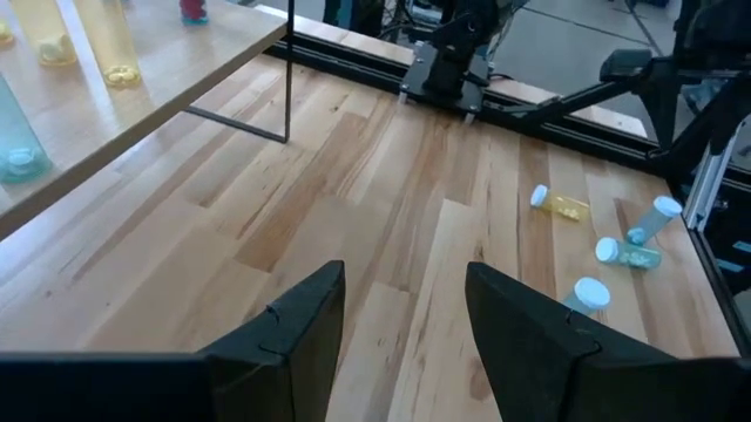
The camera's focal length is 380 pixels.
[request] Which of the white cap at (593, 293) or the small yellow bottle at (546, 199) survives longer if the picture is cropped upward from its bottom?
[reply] The small yellow bottle.
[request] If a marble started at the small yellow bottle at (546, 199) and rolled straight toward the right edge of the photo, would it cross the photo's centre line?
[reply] No.
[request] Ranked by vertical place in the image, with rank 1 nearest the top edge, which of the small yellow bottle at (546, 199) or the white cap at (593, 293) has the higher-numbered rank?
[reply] The white cap.
